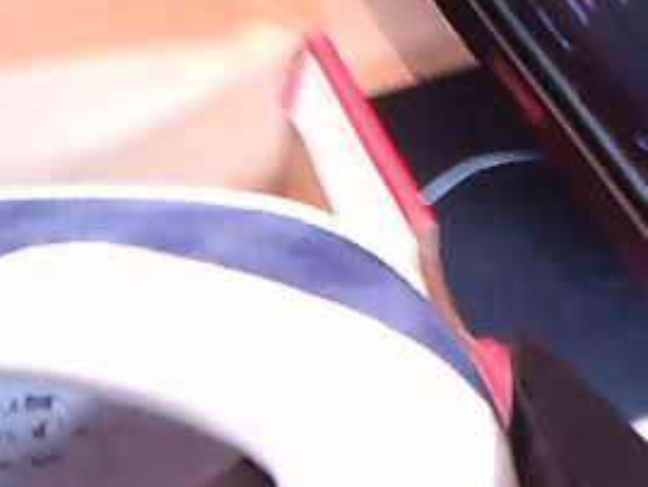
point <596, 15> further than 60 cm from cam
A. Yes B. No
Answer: B. No
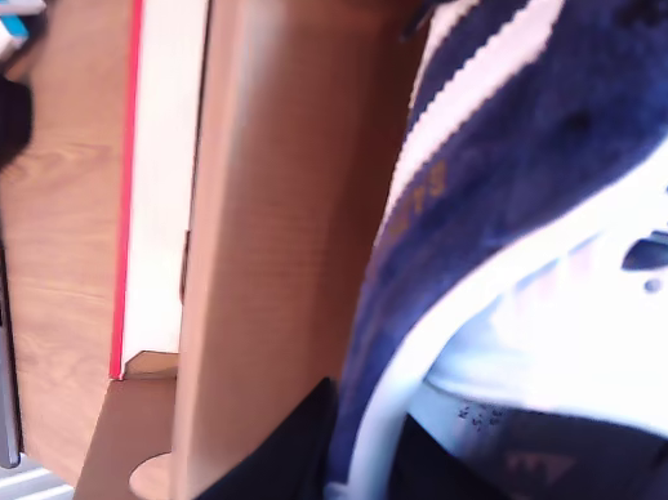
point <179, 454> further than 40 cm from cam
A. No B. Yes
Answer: A. No
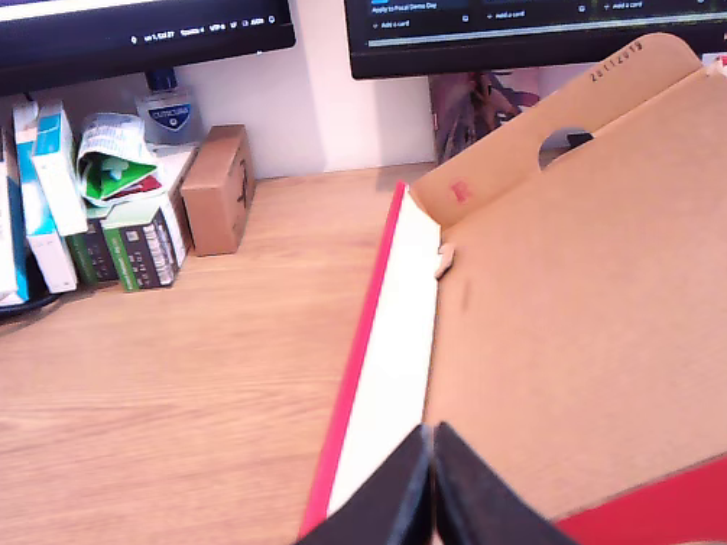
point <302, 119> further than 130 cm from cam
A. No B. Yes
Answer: A. No
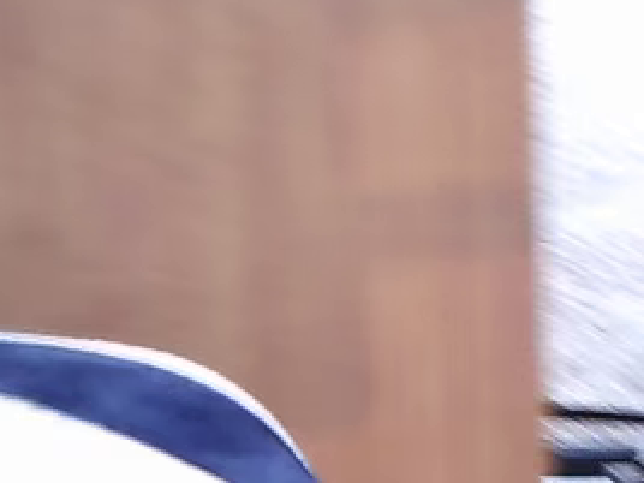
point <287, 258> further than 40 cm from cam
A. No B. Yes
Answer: A. No
